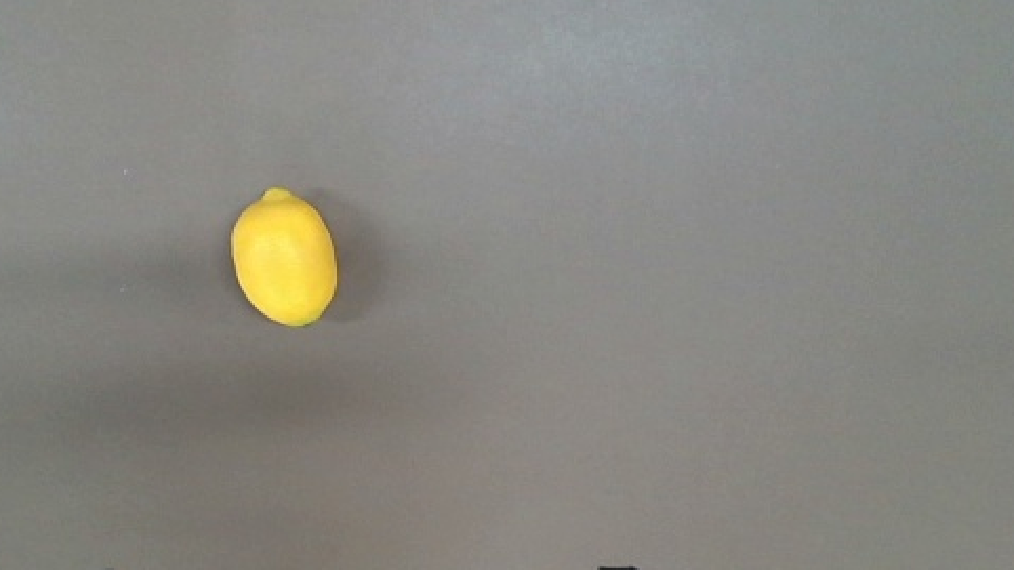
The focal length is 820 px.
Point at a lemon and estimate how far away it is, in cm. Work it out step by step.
Location: (282, 240)
Endpoints: (284, 190), (284, 324)
Size in the image = 324 - 190 = 134 px
Real size ≈ 8.8 cm
Distance from the camera = focal length × real size / size in the image = 820 × 8.8 / 134 = 53.9 cm
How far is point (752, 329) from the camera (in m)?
0.574
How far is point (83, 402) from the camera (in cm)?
59.5
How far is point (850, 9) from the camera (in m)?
0.532
